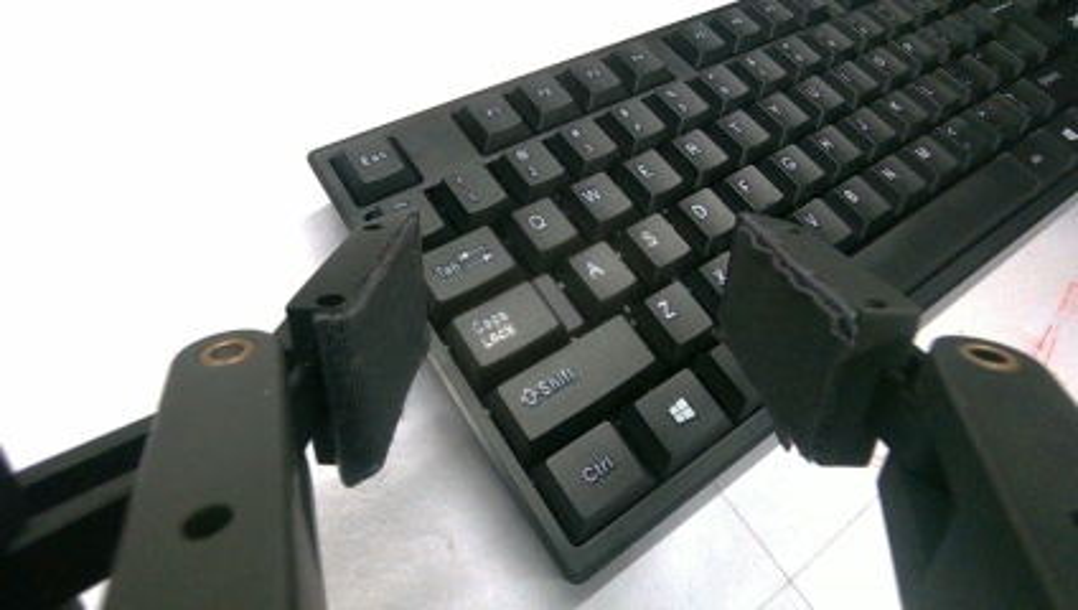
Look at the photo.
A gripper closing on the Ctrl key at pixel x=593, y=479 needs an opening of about 20 mm.
